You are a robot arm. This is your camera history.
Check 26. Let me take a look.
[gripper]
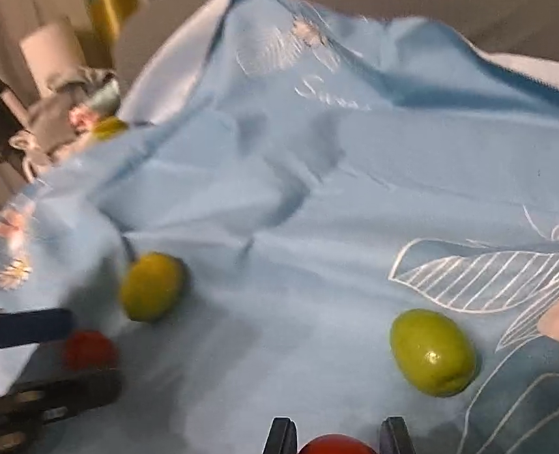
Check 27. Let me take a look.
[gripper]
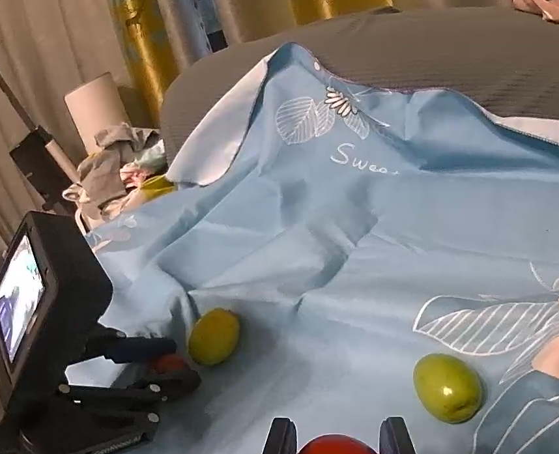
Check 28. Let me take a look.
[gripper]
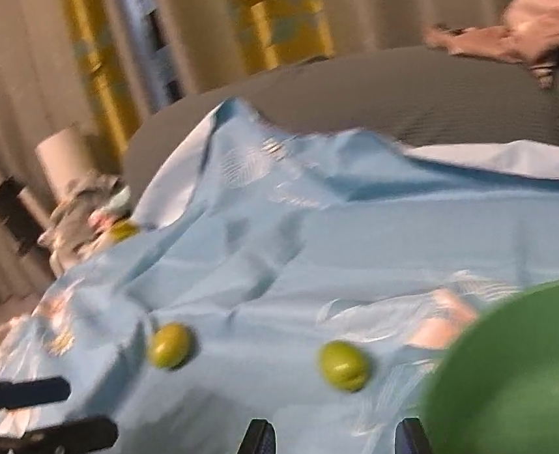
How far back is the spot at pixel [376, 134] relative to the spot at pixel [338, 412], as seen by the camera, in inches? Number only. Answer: 10.3
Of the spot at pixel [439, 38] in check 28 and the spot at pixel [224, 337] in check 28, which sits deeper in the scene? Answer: spot at pixel [439, 38] in check 28
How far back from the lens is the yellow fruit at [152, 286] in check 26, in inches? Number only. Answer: 9.2
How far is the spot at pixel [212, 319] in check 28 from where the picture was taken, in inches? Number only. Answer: 14.1
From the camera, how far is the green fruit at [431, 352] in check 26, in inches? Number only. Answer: 5.9
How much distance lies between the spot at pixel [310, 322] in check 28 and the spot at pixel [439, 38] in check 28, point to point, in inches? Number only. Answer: 19.2
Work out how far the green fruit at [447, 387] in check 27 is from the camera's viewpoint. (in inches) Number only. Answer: 7.2
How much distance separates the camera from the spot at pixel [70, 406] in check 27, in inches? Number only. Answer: 6.9
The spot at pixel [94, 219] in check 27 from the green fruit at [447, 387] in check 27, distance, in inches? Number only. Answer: 27.5
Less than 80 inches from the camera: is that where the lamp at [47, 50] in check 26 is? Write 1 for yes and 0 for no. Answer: 1
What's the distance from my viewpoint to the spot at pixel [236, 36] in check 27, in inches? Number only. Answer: 36.8
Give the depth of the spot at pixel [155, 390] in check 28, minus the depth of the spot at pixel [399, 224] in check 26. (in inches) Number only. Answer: 3.6
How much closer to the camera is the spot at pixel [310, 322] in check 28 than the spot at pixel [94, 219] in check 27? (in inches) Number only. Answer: 15.8
